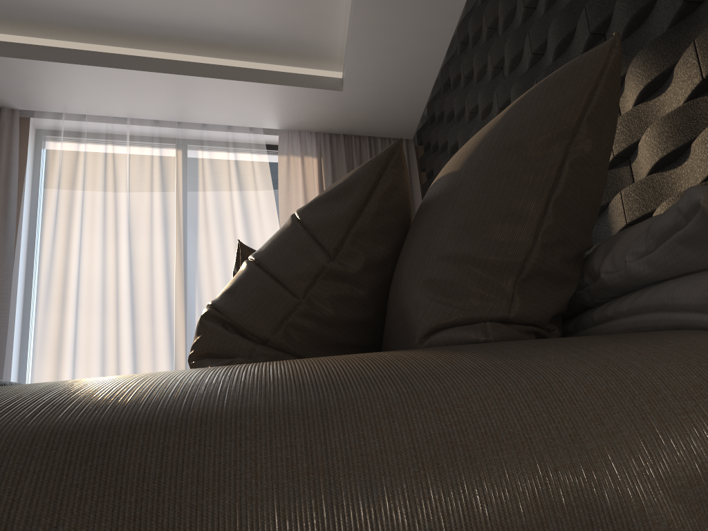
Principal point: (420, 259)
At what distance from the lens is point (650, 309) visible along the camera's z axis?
768 millimetres

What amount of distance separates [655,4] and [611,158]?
407 mm

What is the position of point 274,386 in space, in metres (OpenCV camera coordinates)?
(-0.12, 0.10, 0.48)

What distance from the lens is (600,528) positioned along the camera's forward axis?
0.39 m

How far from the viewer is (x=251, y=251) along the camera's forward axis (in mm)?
1452

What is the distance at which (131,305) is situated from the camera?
3.53 m

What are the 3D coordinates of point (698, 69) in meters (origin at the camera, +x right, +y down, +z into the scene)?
(0.61, -0.42, 1.34)

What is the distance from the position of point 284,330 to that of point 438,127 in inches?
114

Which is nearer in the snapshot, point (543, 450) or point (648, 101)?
point (543, 450)

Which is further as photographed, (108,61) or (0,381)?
(108,61)

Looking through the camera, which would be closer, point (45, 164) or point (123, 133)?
point (45, 164)

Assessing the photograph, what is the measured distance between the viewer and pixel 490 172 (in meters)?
0.95

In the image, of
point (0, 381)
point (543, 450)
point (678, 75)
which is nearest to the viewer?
point (543, 450)

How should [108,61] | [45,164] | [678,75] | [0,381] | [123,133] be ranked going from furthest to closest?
1. [123,133]
2. [45,164]
3. [108,61]
4. [678,75]
5. [0,381]

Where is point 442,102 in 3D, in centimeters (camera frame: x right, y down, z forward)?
(13, -93, 361)

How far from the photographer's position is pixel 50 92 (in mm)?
3407

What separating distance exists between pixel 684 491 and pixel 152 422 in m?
0.37

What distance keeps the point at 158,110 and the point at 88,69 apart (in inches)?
19.8

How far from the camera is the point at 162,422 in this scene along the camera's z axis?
1.36 ft

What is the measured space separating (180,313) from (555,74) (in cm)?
309

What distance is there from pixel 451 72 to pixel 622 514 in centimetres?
315

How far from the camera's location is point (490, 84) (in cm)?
276

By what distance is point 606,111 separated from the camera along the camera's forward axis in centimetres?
96
